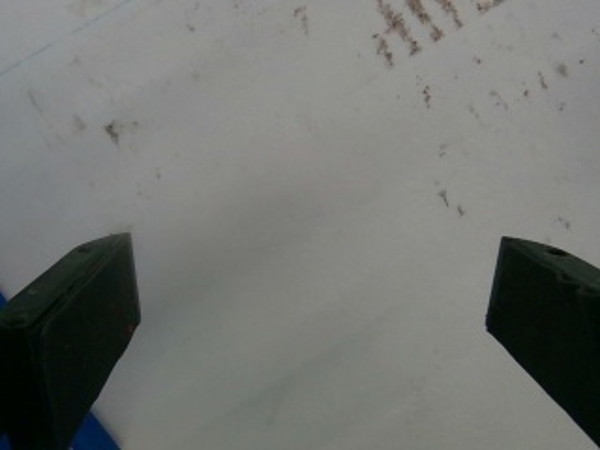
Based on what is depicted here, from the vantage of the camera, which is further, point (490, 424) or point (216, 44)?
point (490, 424)

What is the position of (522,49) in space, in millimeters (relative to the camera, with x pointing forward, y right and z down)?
(184, 97, -77)

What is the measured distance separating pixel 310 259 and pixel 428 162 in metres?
0.067

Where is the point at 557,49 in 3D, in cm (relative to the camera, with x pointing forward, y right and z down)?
(18.7, 11.3, -7.7)

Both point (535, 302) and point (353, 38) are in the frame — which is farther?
point (353, 38)

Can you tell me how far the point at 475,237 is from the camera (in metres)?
0.190

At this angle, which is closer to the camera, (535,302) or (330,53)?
(535,302)

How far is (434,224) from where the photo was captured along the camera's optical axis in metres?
0.186

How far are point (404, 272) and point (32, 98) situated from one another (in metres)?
0.172

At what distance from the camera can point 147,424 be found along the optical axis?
175 mm

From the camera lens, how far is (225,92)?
166 mm

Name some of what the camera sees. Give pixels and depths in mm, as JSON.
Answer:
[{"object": "white sheet", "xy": [295, 244], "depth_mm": 177}]

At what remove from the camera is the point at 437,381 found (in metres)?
0.194

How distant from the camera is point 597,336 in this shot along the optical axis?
7.0 cm

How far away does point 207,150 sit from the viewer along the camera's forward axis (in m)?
0.167

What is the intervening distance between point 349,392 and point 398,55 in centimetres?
15.1

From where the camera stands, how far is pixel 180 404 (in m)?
0.176

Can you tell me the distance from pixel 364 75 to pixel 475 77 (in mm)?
49
